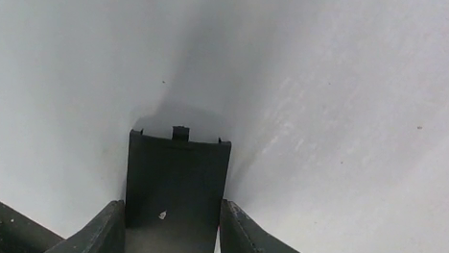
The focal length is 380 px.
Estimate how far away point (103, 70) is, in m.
0.14
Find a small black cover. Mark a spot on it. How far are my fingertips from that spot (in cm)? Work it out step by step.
Where the fingertips would meet: pixel (172, 210), depth ≈ 14.9 cm
Small black cover: pixel (177, 194), depth ≈ 14.1 cm
Ahead = object depth - fingertip depth = 14.1 - 14.9 = -0.8 cm
Right of the fingertips ≈ 0.2 cm
Down from the fingertips ≈ -0.7 cm
Distance = √(ahead² + right² + down²) = √((-0.8)² + 0.2² + (-0.7)²) = 1.1 cm
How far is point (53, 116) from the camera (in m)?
0.14
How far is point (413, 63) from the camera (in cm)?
13.0
